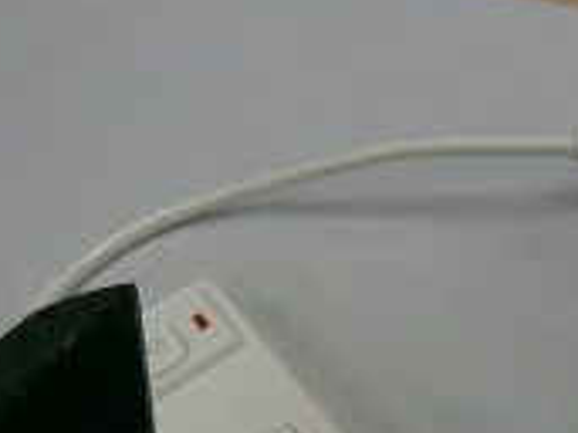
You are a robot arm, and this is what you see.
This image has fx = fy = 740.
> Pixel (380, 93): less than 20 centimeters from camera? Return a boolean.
False
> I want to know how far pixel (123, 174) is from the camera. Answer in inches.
12.5 inches
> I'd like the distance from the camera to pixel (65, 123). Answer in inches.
14.0 inches
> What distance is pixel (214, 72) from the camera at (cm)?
36.0 centimeters
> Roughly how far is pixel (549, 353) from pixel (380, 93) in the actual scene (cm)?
15.2 centimeters
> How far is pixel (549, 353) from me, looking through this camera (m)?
0.206 meters
